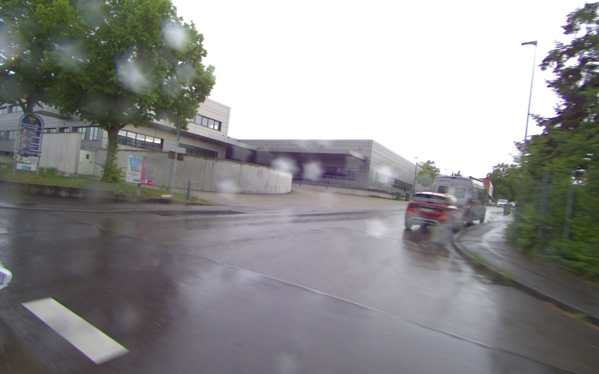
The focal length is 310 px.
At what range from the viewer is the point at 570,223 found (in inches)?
301

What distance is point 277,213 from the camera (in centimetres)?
1376

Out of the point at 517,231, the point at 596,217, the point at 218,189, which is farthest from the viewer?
the point at 218,189

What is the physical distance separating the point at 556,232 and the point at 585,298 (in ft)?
10.9

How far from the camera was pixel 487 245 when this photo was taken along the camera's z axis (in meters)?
9.57

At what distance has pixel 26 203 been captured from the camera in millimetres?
9441

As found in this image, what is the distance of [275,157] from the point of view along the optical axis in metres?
48.8

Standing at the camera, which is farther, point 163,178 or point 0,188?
point 163,178

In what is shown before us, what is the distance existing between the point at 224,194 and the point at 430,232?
44.6ft

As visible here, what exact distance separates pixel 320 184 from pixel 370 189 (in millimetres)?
6812

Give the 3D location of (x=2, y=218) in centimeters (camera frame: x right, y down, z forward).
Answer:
(-723, 54, 747)

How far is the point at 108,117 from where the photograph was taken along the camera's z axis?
13.4 metres

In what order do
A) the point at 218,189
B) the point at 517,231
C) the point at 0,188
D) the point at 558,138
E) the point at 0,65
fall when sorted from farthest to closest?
the point at 218,189
the point at 0,65
the point at 0,188
the point at 517,231
the point at 558,138

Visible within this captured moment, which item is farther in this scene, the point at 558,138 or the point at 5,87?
the point at 5,87

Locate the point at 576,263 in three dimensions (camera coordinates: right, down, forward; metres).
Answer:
(5.98, 1.42, 6.69)

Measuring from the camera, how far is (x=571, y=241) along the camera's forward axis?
7613 mm

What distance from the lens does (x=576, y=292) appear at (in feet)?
18.0

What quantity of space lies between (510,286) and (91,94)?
16.8 metres

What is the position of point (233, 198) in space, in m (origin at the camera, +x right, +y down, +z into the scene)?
(-3.96, 0.21, 18.14)

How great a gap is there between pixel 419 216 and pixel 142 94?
11388 mm

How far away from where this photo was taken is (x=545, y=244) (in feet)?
26.4

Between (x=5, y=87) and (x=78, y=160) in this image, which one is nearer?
(x=5, y=87)

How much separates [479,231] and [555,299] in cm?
941
